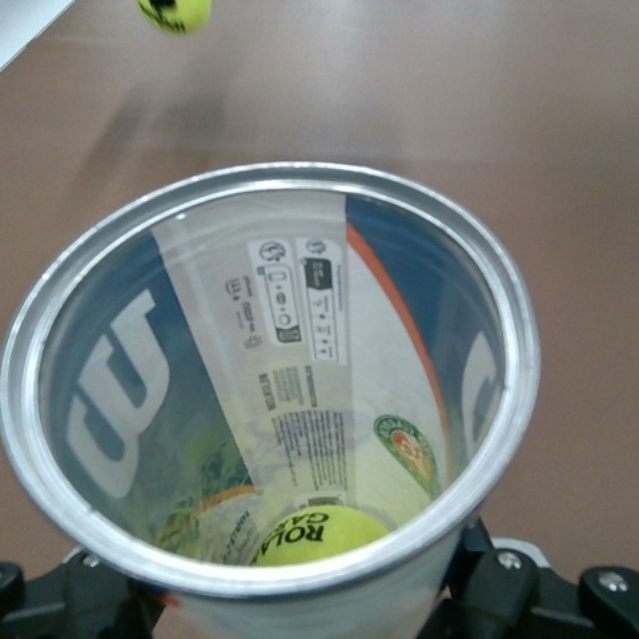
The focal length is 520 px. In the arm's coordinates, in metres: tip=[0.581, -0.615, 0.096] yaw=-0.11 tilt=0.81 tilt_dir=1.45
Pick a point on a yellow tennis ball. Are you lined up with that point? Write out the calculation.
Yellow tennis ball: pixel (316, 533)
Where the gripper would land if lowered straight down: (319, 542)
Offset right in the image ≈ -0.001 m
Offset up in the image ≈ 0.004 m
Image right, in the arm's axes = (cos(yaw), sin(yaw)) = (cos(-0.11), sin(-0.11)) = (0.994, -0.110)
Image up, in the arm's axes = (-sin(yaw), cos(yaw)) = (0.110, 0.994)
Move = offset right · image right + offset up · image up = -0.001 · (0.994, -0.110) + 0.004 · (0.110, 0.994) = (-0.001, 0.004) m
Target = tip + move = (0.581, -0.615) + (-0.001, 0.004) = (0.580, -0.611) m
Length of the move = √((-0.001)² + 0.004²) = 0.004 m
Lined up (within 0.02 m)? 0.004 < 0.02, so yes
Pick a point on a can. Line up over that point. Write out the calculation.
Can: pixel (278, 338)
Where the gripper would land if lowered straight down: (319, 542)
Offset right in the image ≈ -0.010 m
Offset up in the image ≈ 0.037 m
Image right, in the arm's axes = (cos(yaw), sin(yaw)) = (cos(-0.11), sin(-0.11)) = (0.994, -0.110)
Image up, in the arm's axes = (-sin(yaw), cos(yaw)) = (0.110, 0.994)
Move = offset right · image right + offset up · image up = -0.010 · (0.994, -0.110) + 0.037 · (0.110, 0.994) = (-0.006, 0.038) m
Target = tip + move = (0.581, -0.615) + (-0.006, 0.038) = (0.575, -0.577) m
Length of the move = √((-0.006)² + 0.038²) = 0.038 m
Lined up before moving (within 0.02 m)? 0.038 ≥ 0.02, so no
